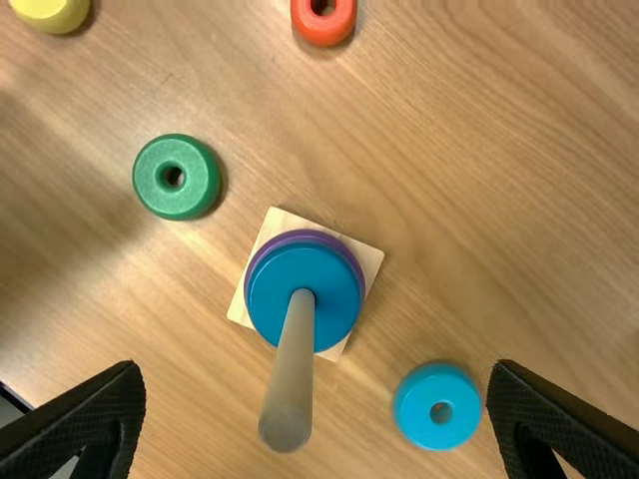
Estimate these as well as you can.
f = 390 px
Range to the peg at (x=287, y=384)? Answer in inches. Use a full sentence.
The peg at (x=287, y=384) sits 5.0 inches from the camera.
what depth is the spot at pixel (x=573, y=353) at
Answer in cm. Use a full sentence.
The z-distance from the camera to the spot at pixel (x=573, y=353) is 28.8 centimeters.
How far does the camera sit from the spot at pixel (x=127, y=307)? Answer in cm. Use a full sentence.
In this image, the depth of the spot at pixel (x=127, y=307) is roughly 28.4 centimeters.
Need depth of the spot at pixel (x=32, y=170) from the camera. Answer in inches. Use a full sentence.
Looking through the camera, the spot at pixel (x=32, y=170) is about 10.8 inches away.
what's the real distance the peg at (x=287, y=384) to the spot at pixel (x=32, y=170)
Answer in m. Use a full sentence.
A straight line from the peg at (x=287, y=384) to the spot at pixel (x=32, y=170) would be 0.261 meters long.
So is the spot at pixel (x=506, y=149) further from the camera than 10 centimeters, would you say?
yes
